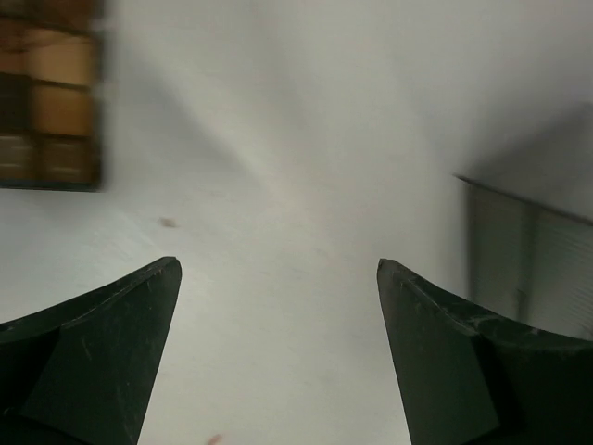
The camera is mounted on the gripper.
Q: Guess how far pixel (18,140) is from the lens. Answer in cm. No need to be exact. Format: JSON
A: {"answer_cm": 14}
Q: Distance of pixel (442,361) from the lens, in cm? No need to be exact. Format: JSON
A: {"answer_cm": 9}
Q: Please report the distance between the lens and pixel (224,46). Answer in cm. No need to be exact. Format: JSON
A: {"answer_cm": 17}
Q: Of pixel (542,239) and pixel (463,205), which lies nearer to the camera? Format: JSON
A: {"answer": "pixel (542,239)"}
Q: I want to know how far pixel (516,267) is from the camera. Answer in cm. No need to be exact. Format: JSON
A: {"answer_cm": 27}
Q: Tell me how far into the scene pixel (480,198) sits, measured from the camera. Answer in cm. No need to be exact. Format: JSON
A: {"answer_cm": 29}
